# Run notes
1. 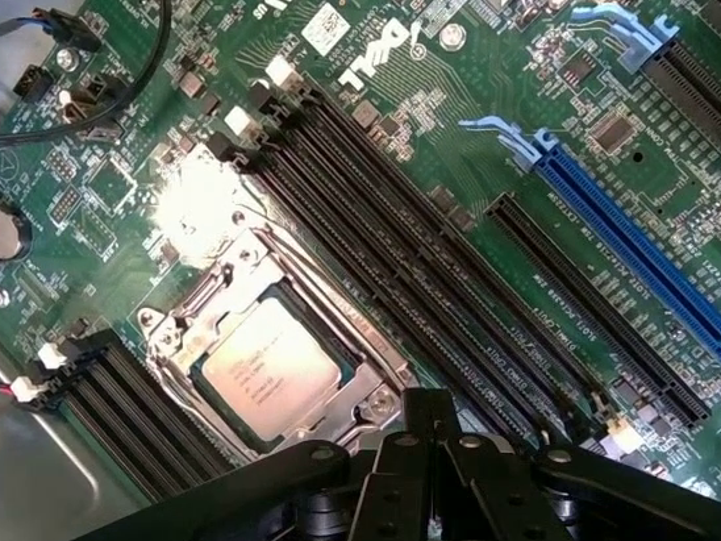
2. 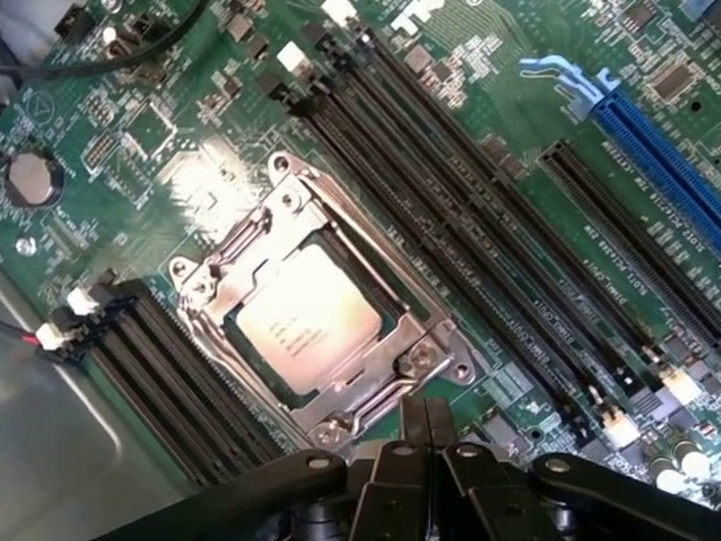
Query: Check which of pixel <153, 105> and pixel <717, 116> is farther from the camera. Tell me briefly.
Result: Farther: pixel <153, 105>
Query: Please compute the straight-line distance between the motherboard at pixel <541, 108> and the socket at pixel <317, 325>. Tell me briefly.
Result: Straight line: 10.1 centimetres.
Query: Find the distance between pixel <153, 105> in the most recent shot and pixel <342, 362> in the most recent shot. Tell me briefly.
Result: Close to 11.7 centimetres.
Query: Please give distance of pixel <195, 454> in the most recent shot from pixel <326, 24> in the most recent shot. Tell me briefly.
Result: I'd say 16.3 centimetres.
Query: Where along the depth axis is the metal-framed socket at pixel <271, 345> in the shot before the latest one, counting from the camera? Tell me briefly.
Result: 18.2 centimetres, roughly.
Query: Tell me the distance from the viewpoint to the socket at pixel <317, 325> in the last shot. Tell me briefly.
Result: I'd estimate 17.8 centimetres.
